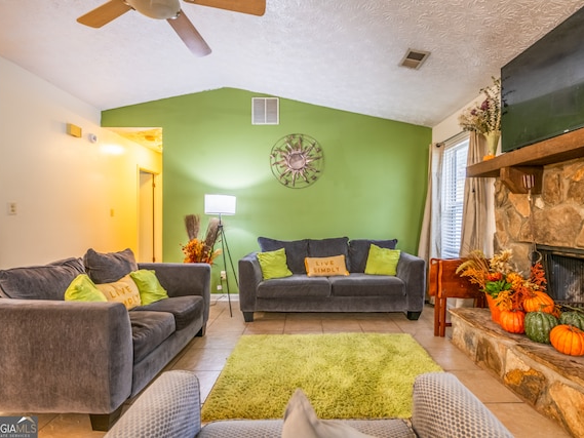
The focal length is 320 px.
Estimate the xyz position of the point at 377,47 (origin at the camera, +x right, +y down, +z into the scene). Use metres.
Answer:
(0.76, -1.51, 2.80)

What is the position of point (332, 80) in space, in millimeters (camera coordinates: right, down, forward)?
(463, -1584, 3647)

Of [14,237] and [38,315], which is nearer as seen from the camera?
[38,315]

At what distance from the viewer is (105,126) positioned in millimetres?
4498

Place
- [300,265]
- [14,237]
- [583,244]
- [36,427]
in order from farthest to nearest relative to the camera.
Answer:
[300,265] > [14,237] > [583,244] > [36,427]

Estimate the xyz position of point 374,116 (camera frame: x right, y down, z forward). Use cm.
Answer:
(116, -144, 445)

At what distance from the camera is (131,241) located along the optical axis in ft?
16.9

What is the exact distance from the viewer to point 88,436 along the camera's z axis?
1.69m

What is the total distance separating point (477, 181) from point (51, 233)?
452cm

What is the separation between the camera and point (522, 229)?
253 cm

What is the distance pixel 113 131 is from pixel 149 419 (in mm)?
4767

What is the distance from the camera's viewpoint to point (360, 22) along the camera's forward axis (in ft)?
8.22

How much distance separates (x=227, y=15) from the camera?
2.79 m

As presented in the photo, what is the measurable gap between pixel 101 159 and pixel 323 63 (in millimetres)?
3235

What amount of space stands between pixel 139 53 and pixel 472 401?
152 inches

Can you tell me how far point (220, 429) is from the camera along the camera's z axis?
1077mm

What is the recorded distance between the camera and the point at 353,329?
3198mm

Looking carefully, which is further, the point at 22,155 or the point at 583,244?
the point at 22,155

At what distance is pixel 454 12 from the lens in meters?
2.19

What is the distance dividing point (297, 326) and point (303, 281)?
48cm

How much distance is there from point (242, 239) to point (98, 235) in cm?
188

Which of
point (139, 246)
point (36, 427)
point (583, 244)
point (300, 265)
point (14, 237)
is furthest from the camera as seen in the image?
point (139, 246)

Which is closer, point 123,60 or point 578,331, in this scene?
point 578,331
